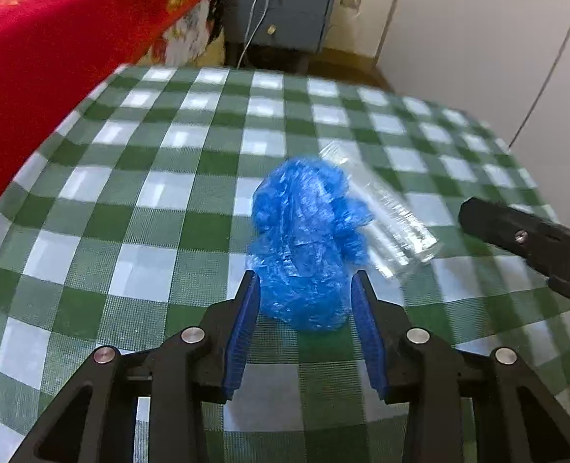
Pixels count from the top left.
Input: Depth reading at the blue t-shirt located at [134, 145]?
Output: I don't see the blue t-shirt anywhere in the frame.
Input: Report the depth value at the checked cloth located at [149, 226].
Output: The checked cloth located at [149, 226] sits about 15.7 cm away.
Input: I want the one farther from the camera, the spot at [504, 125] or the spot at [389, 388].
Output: The spot at [504, 125], it's more distant.
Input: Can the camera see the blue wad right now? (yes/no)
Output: yes
